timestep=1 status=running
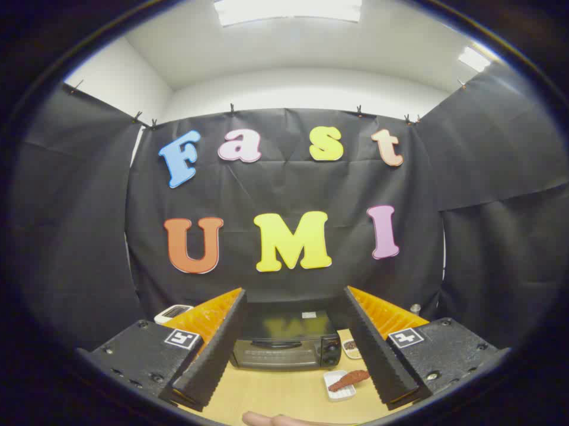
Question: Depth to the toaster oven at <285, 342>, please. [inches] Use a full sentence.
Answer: From the look of it, the toaster oven at <285, 342> is 16.0 in from the camera.

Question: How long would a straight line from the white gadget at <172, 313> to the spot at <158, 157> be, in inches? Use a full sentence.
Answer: A string stretched from the white gadget at <172, 313> to the spot at <158, 157> would measure 37.4 in.

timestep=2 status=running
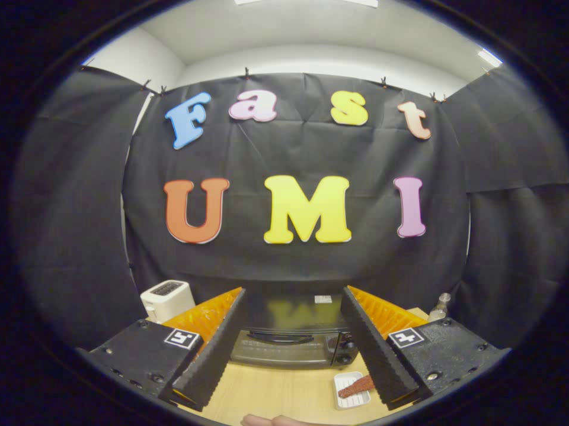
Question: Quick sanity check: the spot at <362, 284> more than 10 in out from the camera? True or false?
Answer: True

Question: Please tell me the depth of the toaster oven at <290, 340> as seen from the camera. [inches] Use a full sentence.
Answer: The distance between the lens and the toaster oven at <290, 340> is 11.9 in.

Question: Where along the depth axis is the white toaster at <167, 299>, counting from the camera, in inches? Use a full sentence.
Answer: The camera sees the white toaster at <167, 299> at a depth of 18.5 in.

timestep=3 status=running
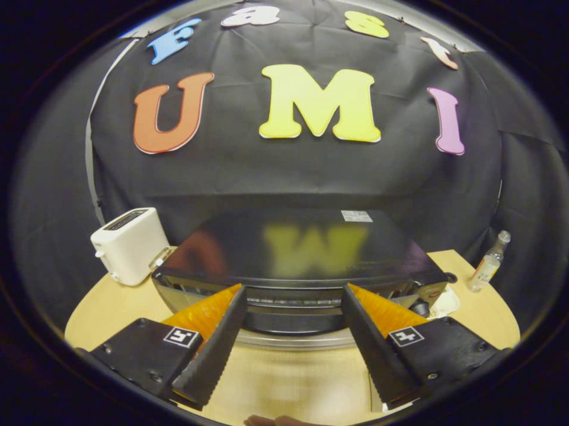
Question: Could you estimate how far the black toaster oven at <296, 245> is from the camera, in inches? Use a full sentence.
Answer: The distance between the lens and the black toaster oven at <296, 245> is 8.8 in.

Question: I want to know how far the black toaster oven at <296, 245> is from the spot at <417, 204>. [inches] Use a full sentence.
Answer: The 3D distance between the black toaster oven at <296, 245> and the spot at <417, 204> comes to 20.3 in.

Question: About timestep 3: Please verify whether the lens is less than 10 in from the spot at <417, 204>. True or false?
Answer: False

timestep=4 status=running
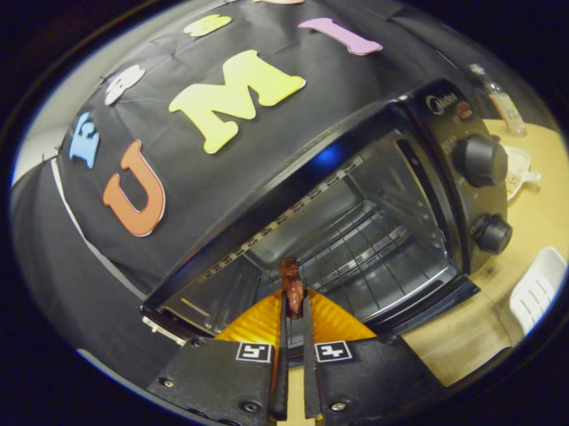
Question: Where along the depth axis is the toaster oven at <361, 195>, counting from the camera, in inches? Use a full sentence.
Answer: From the lens, the toaster oven at <361, 195> is about 10.9 in away.

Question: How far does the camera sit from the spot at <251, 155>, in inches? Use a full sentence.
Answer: From the lens, the spot at <251, 155> is about 17.7 in away.

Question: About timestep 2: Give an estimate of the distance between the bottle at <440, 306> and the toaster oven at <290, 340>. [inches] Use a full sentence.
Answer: In the real scene, the bottle at <440, 306> and the toaster oven at <290, 340> are separated by 18.8 in, point to point.

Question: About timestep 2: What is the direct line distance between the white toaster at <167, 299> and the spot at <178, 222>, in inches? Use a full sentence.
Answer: As the crow flies, the white toaster at <167, 299> to the spot at <178, 222> is 14.8 in.

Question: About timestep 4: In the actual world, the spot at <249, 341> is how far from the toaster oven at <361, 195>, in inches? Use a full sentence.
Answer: Measured point to point, the spot at <249, 341> and the toaster oven at <361, 195> are 10.6 in apart.

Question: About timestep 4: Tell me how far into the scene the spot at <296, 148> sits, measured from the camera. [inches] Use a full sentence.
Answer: The camera sees the spot at <296, 148> at a depth of 17.3 in.

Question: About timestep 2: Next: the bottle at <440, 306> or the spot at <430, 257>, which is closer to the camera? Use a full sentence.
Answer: Comparing how far the bottle at <440, 306> and the spot at <430, 257> are from the camera, the nearer is the bottle at <440, 306>.

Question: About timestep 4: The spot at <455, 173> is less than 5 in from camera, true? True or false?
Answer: True

